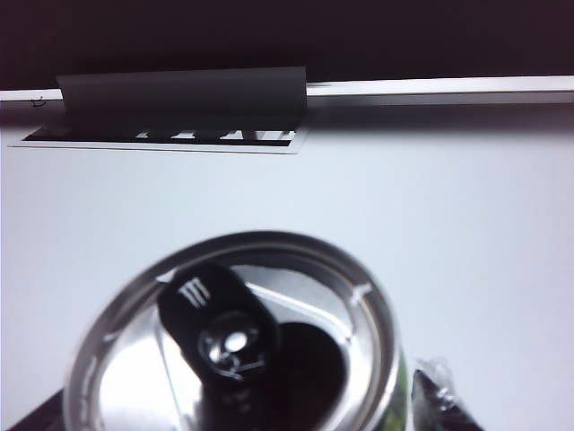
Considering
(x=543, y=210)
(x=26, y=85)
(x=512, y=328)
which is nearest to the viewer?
(x=512, y=328)

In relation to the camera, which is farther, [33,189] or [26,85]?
[26,85]

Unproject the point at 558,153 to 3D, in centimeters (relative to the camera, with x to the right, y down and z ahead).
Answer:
(23.6, -5.4, 36.4)

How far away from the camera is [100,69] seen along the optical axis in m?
0.575

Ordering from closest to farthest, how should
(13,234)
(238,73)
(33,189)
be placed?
1. (13,234)
2. (33,189)
3. (238,73)

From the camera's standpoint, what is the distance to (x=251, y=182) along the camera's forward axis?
0.386 meters

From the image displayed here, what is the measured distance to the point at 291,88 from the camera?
1.604 ft

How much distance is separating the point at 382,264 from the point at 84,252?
23.4 cm

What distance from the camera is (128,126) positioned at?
53.5 centimetres

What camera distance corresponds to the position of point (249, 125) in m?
0.492

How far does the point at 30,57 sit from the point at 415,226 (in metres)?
0.599

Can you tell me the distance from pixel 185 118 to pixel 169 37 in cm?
9.9

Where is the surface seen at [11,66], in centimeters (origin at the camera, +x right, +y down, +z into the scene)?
(-42.2, -22.1, 61.2)

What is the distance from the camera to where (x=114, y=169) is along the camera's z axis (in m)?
0.443

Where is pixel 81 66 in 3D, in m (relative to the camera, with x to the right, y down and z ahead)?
(-0.298, -0.208, 0.579)

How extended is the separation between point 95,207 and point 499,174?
1.188ft

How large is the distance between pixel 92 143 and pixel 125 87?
9.7 cm

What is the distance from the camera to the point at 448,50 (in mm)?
444

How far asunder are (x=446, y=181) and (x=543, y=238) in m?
0.092

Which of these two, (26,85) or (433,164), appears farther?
(26,85)

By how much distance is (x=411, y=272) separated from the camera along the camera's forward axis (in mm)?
269

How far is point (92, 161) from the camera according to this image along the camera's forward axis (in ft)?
1.522

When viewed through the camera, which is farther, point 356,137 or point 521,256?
point 356,137
